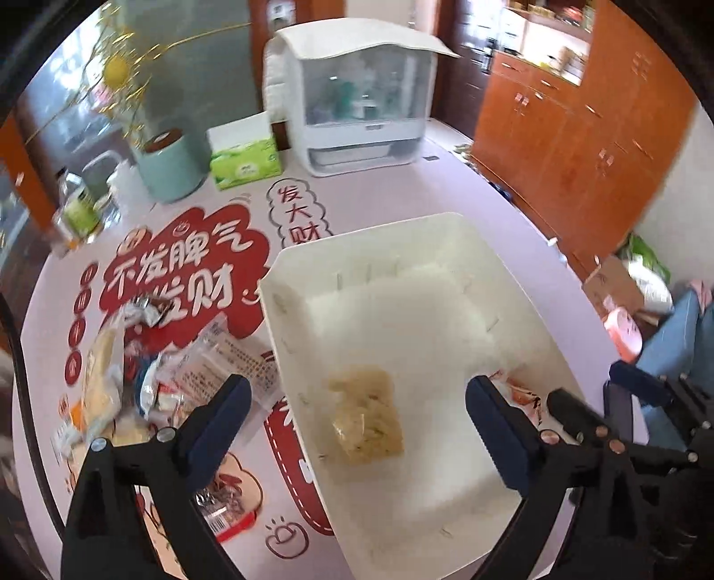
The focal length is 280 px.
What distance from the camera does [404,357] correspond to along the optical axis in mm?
291

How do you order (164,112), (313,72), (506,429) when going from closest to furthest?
1. (506,429)
2. (313,72)
3. (164,112)

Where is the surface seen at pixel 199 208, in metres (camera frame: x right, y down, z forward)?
(-0.290, -0.175, 0.429)

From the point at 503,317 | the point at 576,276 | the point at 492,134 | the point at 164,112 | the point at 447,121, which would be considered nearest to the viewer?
the point at 503,317

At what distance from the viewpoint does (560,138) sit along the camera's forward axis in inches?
42.63

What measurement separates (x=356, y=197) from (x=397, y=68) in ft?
0.831

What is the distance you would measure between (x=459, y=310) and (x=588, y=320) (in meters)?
0.252

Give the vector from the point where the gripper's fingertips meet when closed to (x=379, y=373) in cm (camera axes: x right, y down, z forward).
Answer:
(2.5, 3.6, 13.9)

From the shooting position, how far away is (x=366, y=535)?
0.617ft

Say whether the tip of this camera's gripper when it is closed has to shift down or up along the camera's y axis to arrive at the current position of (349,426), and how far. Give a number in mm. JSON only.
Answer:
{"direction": "down", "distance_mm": 75}

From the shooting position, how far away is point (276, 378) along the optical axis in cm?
25.3

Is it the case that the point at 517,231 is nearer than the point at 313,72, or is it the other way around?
the point at 313,72

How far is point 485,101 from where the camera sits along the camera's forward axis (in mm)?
1436

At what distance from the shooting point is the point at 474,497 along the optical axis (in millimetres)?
206

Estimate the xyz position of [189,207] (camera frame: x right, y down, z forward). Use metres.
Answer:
(-0.315, -0.181, 0.432)

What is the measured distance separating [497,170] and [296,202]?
1887mm

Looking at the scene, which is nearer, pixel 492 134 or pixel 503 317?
pixel 503 317

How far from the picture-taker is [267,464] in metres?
0.226

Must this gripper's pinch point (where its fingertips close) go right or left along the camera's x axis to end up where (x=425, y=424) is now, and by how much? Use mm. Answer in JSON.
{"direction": "right", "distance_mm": 71}

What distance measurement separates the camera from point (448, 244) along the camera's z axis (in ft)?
1.079

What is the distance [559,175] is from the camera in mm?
1215

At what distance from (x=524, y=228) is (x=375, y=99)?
35.5 cm

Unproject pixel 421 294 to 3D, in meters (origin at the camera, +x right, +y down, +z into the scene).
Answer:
(0.082, -0.010, 0.336)

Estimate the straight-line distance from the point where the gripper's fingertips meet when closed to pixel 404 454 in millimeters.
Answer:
161

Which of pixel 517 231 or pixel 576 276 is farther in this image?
pixel 576 276

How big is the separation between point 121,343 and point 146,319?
2.30 inches

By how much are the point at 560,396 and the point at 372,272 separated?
0.820 ft
